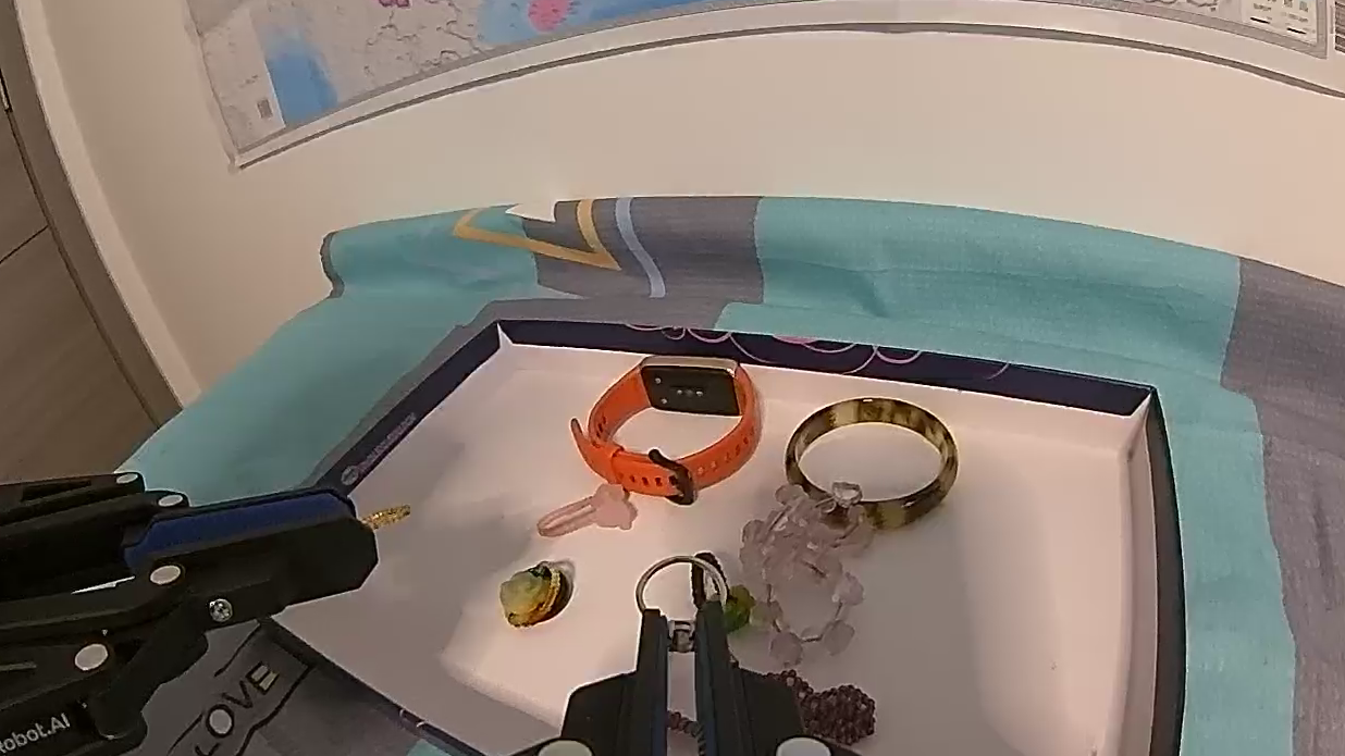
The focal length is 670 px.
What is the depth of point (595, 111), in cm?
36.2
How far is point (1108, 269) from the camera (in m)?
0.254
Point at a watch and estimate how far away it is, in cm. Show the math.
Position in the image: (680, 386)
Endpoints: (604, 478), (748, 374)
Span in the image = √((748 − 604)² + (478 − 374)²) = 178 px
Physical span ≈ 6.8 cm
Distance = focal length × physical span ÷ span in the image = 670 × 6.8 ÷ 178 = 25.6 cm
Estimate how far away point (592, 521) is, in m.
0.239
